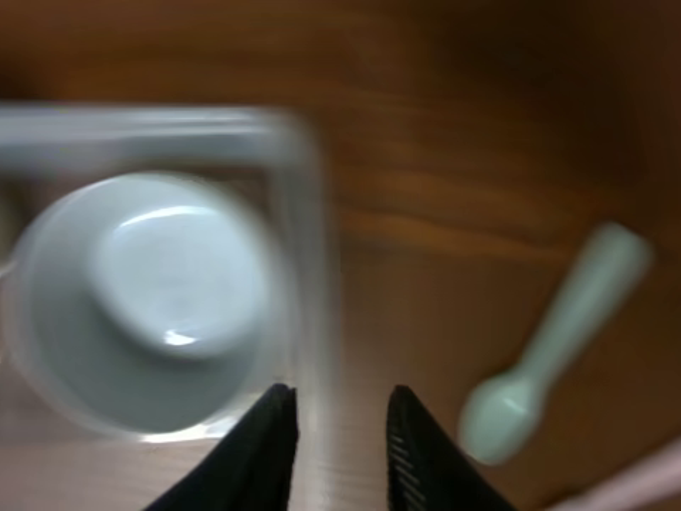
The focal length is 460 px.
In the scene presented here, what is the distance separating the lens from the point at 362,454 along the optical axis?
0.280 meters

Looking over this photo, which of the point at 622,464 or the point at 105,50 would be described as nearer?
the point at 105,50

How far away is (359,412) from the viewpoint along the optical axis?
27.7cm

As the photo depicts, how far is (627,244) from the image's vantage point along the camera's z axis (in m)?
0.272

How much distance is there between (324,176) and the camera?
0.855 ft

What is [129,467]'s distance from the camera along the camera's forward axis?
0.274 metres

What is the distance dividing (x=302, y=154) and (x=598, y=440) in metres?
0.251

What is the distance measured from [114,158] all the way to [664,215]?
320 mm

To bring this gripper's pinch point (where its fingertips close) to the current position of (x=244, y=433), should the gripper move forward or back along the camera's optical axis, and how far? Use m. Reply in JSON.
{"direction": "back", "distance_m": 0.020}

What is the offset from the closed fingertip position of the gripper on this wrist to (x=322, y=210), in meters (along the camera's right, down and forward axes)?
(-0.009, -0.060, 0.168)

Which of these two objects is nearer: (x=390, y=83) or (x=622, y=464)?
(x=390, y=83)

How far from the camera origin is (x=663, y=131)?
0.266 meters

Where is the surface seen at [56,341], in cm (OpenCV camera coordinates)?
(-15.7, 4.7, 25.1)

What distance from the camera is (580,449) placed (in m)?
0.286

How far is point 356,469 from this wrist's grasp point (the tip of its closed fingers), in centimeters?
21.0

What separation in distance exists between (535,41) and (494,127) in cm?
5.2

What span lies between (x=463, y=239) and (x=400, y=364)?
0.082 m

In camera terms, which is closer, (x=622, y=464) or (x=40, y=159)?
(x=40, y=159)

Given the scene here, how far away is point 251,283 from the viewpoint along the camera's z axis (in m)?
0.265

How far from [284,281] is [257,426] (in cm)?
19.1

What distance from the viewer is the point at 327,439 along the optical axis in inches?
10.95

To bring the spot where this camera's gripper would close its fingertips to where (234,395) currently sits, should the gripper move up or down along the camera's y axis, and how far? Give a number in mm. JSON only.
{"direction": "down", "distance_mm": 48}

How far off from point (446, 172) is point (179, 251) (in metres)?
0.159

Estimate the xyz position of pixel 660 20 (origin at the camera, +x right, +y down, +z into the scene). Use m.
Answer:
(0.181, -0.133, 0.259)

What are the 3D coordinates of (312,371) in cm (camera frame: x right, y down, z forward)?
(-1.6, 6.8, 27.3)
